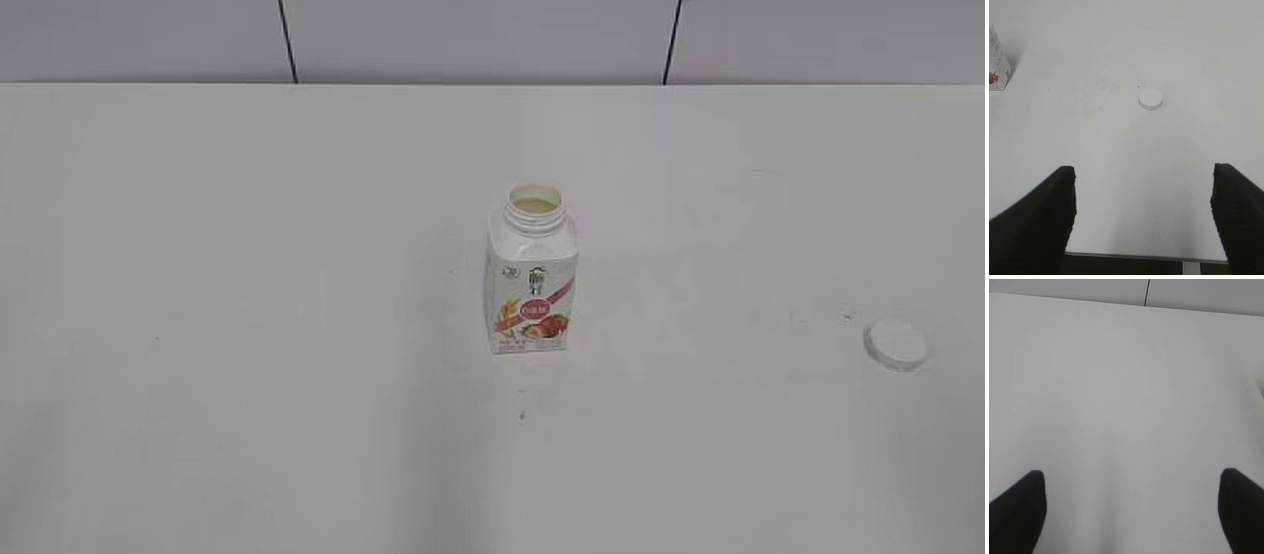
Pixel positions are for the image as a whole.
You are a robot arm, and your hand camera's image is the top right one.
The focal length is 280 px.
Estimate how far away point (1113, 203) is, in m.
0.342
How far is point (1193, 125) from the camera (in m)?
0.419
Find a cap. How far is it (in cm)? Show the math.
Pixel: (1150, 99)
Edge pixels: (1138, 99), (1162, 99)
Apparent size = 1162 - 1138 = 24 px
True size ≈ 3.9 cm
Distance from the camera = focal length · true size / apparent size = 280 · 3.9 / 24 = 45.5 cm
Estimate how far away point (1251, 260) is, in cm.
8.5
